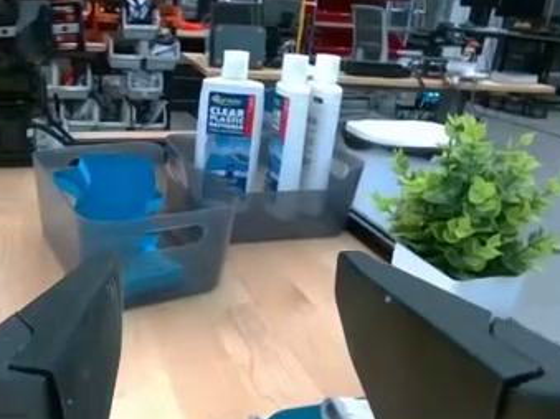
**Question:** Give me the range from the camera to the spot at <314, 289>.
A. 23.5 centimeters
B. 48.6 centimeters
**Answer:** B

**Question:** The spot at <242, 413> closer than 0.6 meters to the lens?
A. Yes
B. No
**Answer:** A

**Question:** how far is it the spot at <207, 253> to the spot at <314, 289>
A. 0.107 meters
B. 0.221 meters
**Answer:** A

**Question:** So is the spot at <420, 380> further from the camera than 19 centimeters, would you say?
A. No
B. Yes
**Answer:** A

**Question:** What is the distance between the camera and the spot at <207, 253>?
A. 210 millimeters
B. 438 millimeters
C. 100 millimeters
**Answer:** B

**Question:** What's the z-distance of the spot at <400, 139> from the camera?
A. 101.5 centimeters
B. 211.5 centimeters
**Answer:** B

